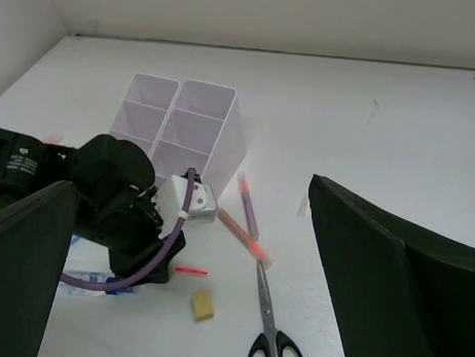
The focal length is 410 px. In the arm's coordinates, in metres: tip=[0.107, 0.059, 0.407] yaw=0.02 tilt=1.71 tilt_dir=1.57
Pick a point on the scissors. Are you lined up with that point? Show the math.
Scissors: at (271, 342)
Spot straight below the gripper: below the image
Offset right in the image ≈ 0.002 m
Offset up in the image ≈ 0.087 m
Image right, in the arm's axes = (cos(yaw), sin(yaw)) = (cos(0.02), sin(0.02)) = (1.000, 0.020)
Image up, in the arm's axes = (-sin(yaw), cos(yaw)) = (-0.020, 1.000)
Move = offset right × image right + offset up × image up = 0.002 × (1.000, 0.020) + 0.087 × (-0.020, 1.000) = (0.000, 0.087) m
Goal = tip + move = (0.107, 0.059) + (0.000, 0.087) = (0.107, 0.146) m
Distance to move = √(0.000² + 0.087²) = 0.087 m
Lined up (within 0.02 m)? 0.087 ≥ 0.02, so no
